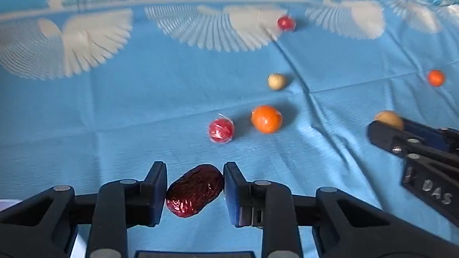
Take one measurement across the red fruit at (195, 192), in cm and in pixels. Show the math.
Real size: about 1.8 cm
Edges: (182, 175), (206, 205)
Size in pixels = sqrt((206 - 182)^2 + (205 - 175)^2) = 38 px
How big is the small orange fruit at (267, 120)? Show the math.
Real size: about 4.0 cm
Edges: (255, 108), (277, 130)
Size in pixels = sqrt((277 - 255)^2 + (130 - 108)^2) = 31 px
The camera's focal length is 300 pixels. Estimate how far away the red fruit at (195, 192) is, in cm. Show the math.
Depth = focal length * real size / size in pixels = 300 * 1.8 / 38 = 14.2 cm
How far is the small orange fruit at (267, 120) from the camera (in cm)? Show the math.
Depth = focal length * real size / size in pixels = 300 * 4.0 / 31 = 38.7 cm
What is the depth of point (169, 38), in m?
0.492
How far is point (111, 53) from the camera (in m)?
0.456
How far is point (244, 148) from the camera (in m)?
0.360
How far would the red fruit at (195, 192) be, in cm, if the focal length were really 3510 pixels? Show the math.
Depth = focal length * real size / size in pixels = 3510 * 1.8 / 38 = 166.3 cm
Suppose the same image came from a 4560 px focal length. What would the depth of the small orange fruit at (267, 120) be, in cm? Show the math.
Depth = focal length * real size / size in pixels = 4560 * 4.0 / 31 = 588.4 cm
